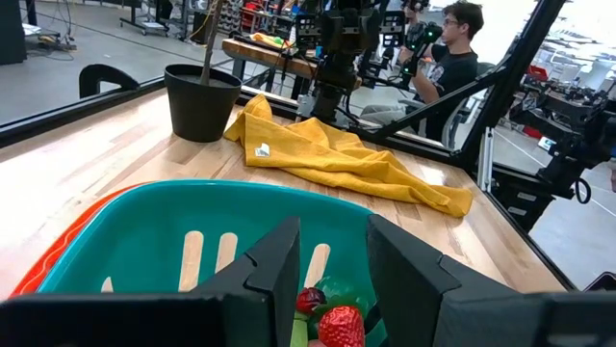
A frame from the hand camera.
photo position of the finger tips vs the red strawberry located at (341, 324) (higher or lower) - Higher.
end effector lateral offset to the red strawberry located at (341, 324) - Right by 10 mm.
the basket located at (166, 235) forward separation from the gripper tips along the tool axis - 105 mm.
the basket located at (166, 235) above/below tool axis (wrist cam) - Down by 65 mm.
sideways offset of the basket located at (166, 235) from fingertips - Left by 118 mm.
